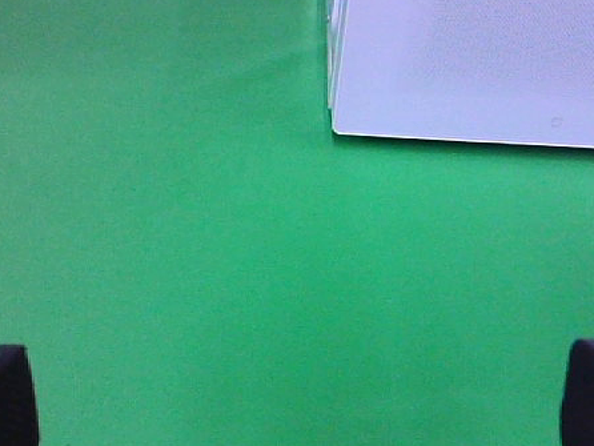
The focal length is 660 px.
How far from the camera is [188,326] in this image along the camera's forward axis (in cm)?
41.9

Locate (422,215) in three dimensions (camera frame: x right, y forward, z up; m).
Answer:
(0.094, 0.487, 0.006)

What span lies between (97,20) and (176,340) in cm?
37.7

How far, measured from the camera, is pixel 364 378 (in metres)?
0.398

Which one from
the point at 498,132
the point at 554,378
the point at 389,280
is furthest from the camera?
the point at 498,132

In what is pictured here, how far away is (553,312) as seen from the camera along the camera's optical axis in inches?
17.02

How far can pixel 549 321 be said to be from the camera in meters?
0.427

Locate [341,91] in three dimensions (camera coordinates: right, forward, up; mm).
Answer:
(34, 500, 101)

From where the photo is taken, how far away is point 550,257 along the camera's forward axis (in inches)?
18.22

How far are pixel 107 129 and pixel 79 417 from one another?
0.251 metres

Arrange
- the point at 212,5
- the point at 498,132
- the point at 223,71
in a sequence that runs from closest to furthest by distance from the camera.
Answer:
the point at 498,132
the point at 223,71
the point at 212,5

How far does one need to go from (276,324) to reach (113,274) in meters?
0.116

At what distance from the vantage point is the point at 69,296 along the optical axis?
433 millimetres

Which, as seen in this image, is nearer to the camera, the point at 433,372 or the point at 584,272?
the point at 433,372

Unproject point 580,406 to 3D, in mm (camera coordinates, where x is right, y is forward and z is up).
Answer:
(50, 116, -32)

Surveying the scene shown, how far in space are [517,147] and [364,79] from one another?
14.5 centimetres

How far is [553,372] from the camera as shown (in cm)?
40.3

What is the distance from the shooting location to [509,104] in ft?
1.653

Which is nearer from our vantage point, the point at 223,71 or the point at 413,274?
the point at 413,274

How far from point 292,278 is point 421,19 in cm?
20.0

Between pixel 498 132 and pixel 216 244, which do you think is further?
pixel 498 132

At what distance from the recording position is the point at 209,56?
0.612m

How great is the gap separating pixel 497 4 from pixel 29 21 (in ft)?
1.452
